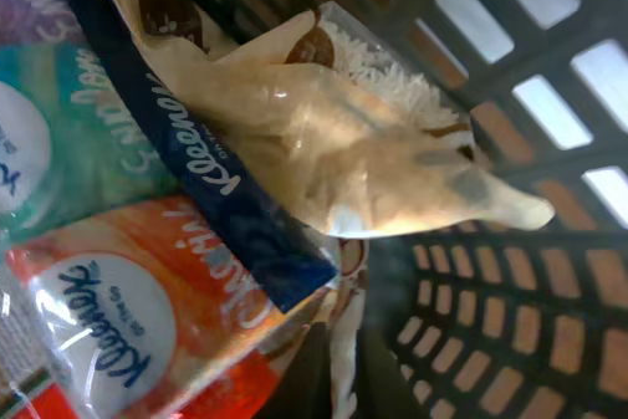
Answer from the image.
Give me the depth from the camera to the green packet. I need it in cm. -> 10.4 cm.
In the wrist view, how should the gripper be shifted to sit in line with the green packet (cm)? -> 7.2 cm left, 3.7 cm up.
